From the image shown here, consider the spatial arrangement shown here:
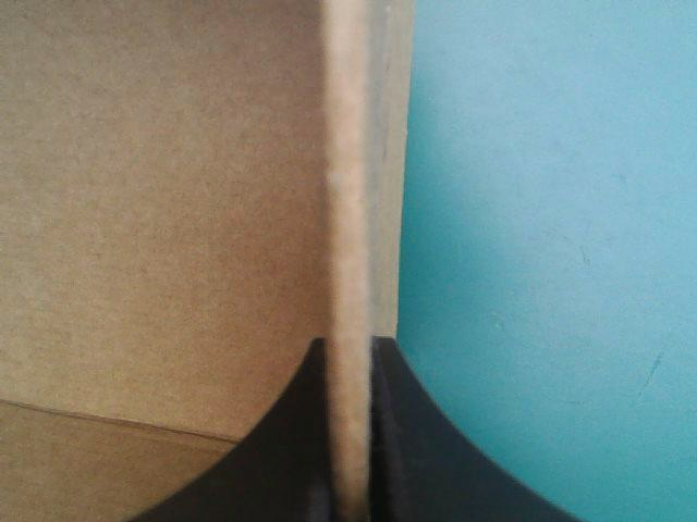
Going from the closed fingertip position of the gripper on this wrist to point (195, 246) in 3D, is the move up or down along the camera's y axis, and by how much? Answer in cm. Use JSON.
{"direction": "up", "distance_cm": 2.9}

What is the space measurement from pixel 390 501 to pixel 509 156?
0.196 m

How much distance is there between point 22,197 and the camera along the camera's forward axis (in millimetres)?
184

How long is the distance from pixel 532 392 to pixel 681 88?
0.472 ft

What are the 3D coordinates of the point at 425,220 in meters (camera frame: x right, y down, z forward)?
(0.036, -0.007, 0.247)

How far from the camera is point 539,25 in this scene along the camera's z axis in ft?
0.765

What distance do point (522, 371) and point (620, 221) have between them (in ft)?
0.257

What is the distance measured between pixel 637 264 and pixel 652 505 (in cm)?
10.7

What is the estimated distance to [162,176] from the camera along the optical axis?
0.573ft

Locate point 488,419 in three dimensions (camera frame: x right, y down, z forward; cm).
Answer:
(6.5, 8.4, 24.8)

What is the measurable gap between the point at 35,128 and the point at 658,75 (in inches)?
9.41

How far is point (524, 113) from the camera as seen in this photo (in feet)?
0.776

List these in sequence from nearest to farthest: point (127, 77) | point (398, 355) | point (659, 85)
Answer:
point (398, 355) < point (127, 77) < point (659, 85)

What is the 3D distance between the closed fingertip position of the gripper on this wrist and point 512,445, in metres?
0.158

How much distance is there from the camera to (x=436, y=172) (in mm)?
244

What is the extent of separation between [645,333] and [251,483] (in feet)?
0.716

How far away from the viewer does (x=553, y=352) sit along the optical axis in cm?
24.1

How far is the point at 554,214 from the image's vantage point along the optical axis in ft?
0.777

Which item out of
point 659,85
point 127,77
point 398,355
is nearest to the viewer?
point 398,355

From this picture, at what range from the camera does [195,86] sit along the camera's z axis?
168mm

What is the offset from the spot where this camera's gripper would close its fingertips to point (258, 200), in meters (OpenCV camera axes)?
(-0.030, -0.043, 0.049)

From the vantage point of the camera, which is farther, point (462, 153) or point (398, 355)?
point (462, 153)

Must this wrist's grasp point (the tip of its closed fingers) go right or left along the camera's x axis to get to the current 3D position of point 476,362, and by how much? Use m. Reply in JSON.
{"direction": "right", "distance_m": 0.058}

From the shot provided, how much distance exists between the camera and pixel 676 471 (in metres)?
0.235

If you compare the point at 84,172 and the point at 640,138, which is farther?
the point at 640,138

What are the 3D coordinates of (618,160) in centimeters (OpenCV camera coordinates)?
(11.5, -3.2, 23.1)

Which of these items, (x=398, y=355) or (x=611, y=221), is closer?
(x=398, y=355)
